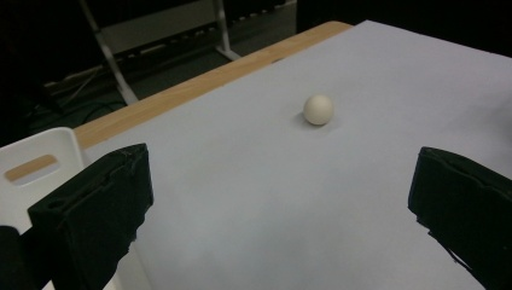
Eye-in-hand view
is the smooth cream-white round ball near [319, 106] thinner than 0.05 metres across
Yep.

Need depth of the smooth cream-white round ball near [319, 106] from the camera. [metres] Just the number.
0.336

